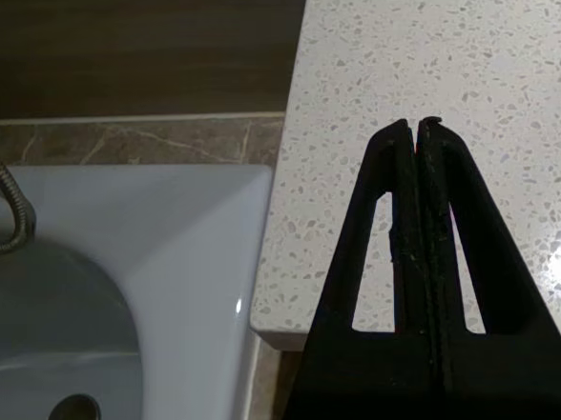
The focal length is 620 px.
Going by depth from the camera, is the spot at pixel [121, 36] the nearer one relative to the spot at pixel [504, 182]?
[a] No
[b] Yes
Answer: a
Next, the distance between the spot at pixel [475, 126] and the spot at pixel [444, 30].
[a] 3.3 cm
[b] 6.8 cm
[c] 1.6 cm
Answer: b
If I'm looking through this camera, how far away is the spot at pixel [475, 126]?
[a] 7.0 cm
[b] 30.7 cm
[c] 14.6 cm
Answer: b
The spot at pixel [88, 410] vs the spot at pixel [187, 296], which is nearer the lens?
[a] the spot at pixel [88, 410]
[b] the spot at pixel [187, 296]
Answer: b
Distance of the spot at pixel [77, 418] from the lens?
[a] 96.7 cm
[b] 233.2 cm
[c] 362.2 cm
[d] 150.2 cm
Answer: a
Does the gap between the lens and the spot at pixel [444, 30] exceed 47 cm?
[a] No
[b] Yes
Answer: a
